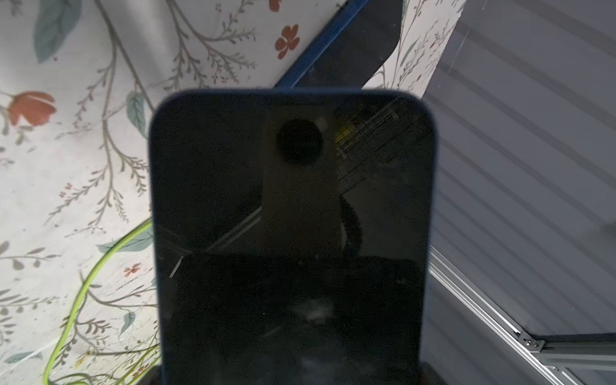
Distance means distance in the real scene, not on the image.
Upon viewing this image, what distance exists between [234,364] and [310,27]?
0.146m

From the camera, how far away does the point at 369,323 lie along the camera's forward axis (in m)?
0.083

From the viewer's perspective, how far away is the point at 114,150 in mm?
118

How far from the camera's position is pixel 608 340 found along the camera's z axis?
0.535 metres

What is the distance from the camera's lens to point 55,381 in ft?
0.632

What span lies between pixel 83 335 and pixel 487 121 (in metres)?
0.496

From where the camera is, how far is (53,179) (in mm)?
106

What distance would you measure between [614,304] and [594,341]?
0.109 m

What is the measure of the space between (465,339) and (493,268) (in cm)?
17.8

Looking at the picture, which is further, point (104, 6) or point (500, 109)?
point (500, 109)

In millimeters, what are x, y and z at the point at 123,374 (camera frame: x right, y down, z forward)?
(-164, 151, 271)

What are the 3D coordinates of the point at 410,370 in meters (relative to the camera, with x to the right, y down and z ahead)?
(0.027, 0.044, 0.086)

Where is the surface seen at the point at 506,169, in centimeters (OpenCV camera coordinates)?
(28.1, -3.0, 48.1)

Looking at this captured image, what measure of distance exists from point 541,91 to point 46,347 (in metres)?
0.494

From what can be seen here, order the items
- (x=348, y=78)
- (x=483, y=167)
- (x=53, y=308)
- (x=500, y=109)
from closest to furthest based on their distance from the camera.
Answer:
(x=53, y=308)
(x=348, y=78)
(x=500, y=109)
(x=483, y=167)

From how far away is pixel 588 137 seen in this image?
0.376m

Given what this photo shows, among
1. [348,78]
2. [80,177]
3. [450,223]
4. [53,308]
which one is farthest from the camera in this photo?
[450,223]

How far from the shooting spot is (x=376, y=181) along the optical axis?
77mm

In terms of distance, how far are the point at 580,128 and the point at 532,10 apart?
0.134 meters

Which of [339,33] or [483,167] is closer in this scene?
[339,33]

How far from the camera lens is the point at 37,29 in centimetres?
7.7

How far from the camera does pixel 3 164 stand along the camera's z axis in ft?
0.297

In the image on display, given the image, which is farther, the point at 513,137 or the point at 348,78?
the point at 513,137
